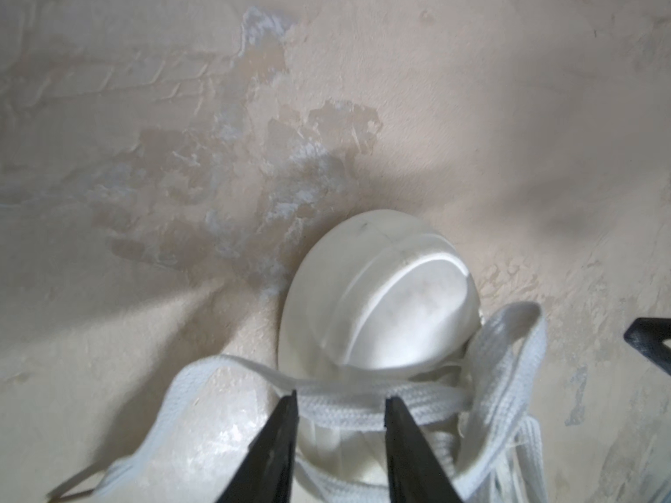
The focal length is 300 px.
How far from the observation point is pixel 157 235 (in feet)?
0.383

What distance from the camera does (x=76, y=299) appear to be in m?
0.110

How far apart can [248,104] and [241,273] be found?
67 millimetres

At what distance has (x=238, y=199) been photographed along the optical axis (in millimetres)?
127

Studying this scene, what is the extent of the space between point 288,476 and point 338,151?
12.0cm

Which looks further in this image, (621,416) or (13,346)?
(621,416)

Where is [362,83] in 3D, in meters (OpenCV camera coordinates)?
(0.013, -0.076, 0.141)

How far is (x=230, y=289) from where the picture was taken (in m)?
0.131

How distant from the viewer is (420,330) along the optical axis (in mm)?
108

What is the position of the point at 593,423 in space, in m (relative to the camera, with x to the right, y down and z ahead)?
(0.252, 0.157, 0.285)

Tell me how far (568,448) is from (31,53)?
1.405ft

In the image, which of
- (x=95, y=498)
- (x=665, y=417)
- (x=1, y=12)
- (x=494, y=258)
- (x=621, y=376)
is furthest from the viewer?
(x=665, y=417)

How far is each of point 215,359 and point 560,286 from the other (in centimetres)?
25.4

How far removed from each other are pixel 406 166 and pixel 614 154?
0.689 ft

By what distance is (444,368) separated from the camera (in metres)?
0.117

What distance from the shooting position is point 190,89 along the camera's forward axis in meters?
0.114

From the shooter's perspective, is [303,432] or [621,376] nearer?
[303,432]

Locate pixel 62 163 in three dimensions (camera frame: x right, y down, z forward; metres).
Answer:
(-0.094, -0.028, 0.102)

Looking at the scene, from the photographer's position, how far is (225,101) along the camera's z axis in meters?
0.119

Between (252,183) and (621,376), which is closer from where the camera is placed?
(252,183)

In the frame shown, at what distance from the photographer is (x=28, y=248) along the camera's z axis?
10.2 centimetres

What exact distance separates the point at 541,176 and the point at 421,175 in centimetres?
10.6

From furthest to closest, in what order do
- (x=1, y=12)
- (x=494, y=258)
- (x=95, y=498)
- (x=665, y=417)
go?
(x=665, y=417) > (x=494, y=258) > (x=95, y=498) > (x=1, y=12)
